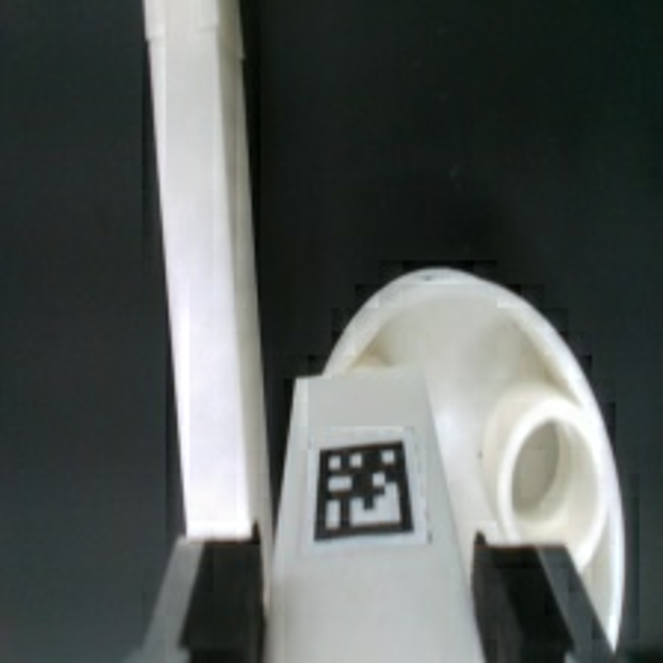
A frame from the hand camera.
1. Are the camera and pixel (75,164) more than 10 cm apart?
Yep.
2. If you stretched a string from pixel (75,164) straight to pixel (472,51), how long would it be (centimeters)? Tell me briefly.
Just about 14.6 cm.
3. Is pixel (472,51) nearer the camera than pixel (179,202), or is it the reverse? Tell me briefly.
Looks like pixel (179,202).
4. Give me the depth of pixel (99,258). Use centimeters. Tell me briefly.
About 17.6 cm.
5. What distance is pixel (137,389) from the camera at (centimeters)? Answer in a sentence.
It's about 17.9 cm away.
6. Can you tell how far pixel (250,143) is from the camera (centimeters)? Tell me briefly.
About 17.0 cm from the camera.
